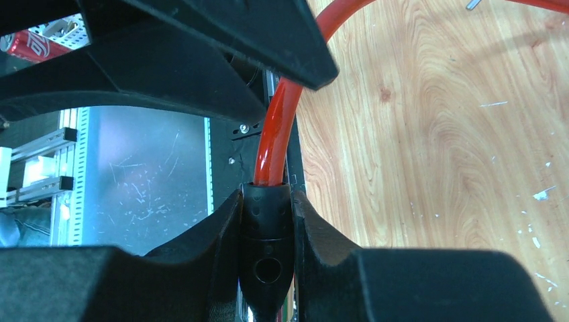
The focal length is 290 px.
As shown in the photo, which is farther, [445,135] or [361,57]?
[361,57]

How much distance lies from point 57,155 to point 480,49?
0.831m

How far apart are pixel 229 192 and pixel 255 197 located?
303mm

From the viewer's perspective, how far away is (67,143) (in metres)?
0.634

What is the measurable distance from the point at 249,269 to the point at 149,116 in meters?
0.495

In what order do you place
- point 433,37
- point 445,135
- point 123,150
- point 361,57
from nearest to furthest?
1. point 445,135
2. point 433,37
3. point 361,57
4. point 123,150

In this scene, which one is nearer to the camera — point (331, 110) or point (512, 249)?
point (512, 249)

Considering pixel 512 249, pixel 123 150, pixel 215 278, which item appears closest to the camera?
pixel 215 278

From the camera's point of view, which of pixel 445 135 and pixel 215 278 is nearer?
pixel 215 278

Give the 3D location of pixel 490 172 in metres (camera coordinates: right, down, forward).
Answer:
(0.201, 0.013, 0.275)

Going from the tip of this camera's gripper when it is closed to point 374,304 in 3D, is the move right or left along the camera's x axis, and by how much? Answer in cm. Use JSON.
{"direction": "right", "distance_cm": 1.6}

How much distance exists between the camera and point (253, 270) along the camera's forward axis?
114mm

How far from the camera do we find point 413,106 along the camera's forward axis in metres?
0.318

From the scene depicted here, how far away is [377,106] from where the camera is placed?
0.338 metres

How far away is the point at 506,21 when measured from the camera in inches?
11.40

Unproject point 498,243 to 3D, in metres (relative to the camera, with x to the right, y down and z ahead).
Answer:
(0.200, 0.077, 0.263)

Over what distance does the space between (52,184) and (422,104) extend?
2.368ft

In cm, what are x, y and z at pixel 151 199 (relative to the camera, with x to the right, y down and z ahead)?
(-22.3, 6.9, 49.0)

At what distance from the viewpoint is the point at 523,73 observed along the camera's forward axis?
0.905 feet

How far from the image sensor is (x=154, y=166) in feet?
1.645

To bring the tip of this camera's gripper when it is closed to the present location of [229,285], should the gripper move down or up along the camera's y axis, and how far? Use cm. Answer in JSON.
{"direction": "down", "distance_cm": 2.1}

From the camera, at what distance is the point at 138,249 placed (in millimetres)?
484

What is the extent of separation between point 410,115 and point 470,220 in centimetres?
12.3

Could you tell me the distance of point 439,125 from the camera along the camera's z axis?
30.3 centimetres

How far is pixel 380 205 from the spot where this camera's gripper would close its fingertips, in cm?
20.7

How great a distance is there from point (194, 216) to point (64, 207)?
0.384 meters

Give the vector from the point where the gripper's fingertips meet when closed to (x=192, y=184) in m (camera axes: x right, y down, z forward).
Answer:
(-0.134, 0.019, 0.303)
